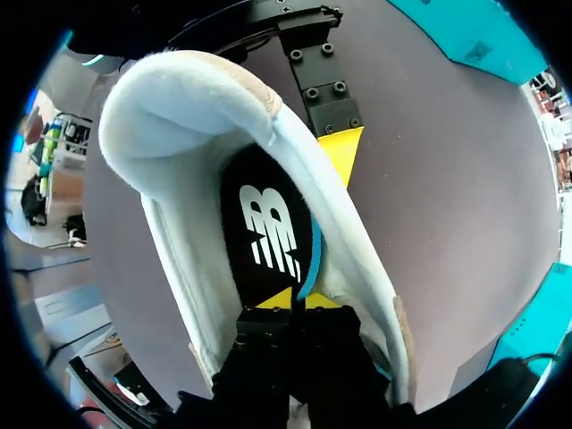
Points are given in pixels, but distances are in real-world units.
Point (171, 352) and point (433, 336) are 31.2 cm apart.
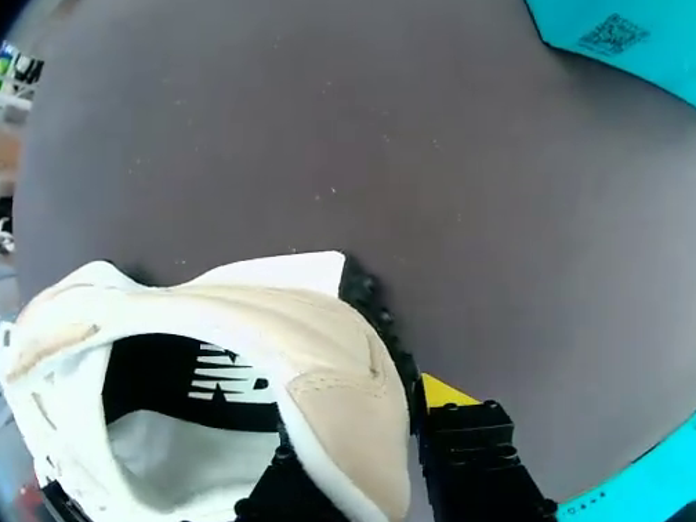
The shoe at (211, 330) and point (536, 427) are 20.9 cm apart.
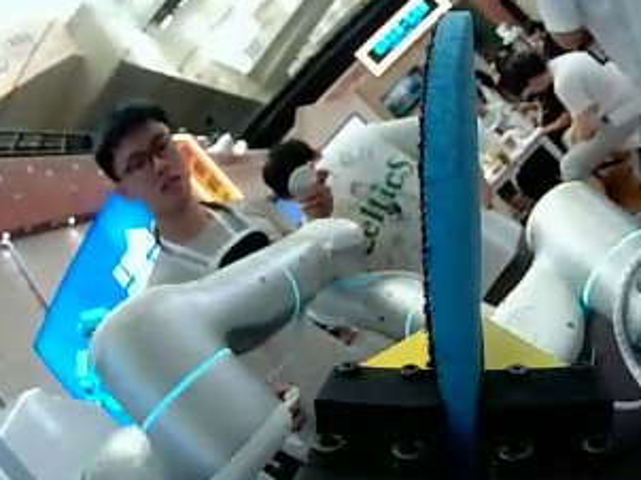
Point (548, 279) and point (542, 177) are 250.8 cm apart.
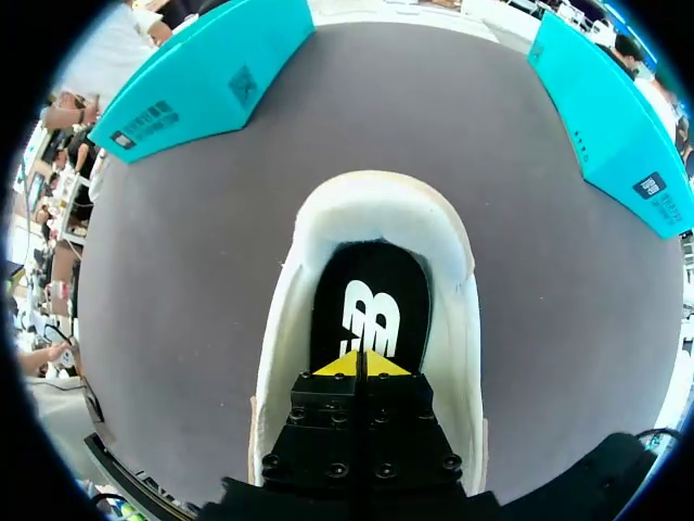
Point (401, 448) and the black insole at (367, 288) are 7.5 cm apart.
